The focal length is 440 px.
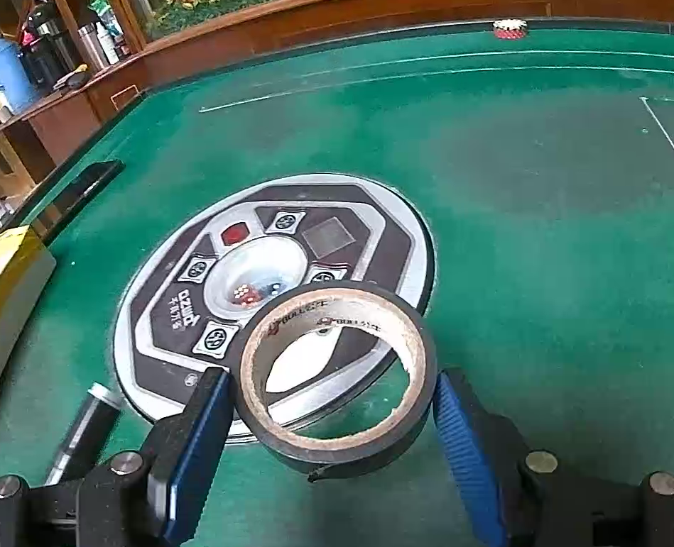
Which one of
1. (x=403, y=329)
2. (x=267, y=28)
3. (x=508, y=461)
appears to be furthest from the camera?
(x=267, y=28)

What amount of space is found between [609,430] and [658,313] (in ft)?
0.21

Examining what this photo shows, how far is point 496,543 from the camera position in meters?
0.06

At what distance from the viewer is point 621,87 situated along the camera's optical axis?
0.950 ft

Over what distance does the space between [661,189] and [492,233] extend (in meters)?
0.12

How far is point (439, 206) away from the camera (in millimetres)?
245

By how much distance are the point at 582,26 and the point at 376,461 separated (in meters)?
0.52

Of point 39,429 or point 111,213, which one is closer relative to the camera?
point 39,429

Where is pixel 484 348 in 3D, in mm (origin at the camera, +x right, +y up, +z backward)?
(62, -32, -174)

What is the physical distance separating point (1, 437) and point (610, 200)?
397mm

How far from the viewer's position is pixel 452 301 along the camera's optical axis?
0.20 meters

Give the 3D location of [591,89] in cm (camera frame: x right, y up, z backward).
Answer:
(21.4, 15.3, -29.7)

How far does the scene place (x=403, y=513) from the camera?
0.14m

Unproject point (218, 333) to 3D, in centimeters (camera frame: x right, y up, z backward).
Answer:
(-6.2, -3.2, -22.1)

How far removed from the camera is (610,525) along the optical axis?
0.193 ft

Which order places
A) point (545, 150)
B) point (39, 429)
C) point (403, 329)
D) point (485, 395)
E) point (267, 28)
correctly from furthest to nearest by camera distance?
point (267, 28) → point (545, 150) → point (39, 429) → point (485, 395) → point (403, 329)

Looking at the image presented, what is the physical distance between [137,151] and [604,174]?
46.0 cm

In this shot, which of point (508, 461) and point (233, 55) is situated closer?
point (508, 461)

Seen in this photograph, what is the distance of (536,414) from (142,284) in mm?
242

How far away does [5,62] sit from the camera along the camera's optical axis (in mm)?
1241

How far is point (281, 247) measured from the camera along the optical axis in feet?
0.84

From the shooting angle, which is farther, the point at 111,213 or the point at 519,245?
the point at 111,213

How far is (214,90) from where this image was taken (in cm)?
52.9
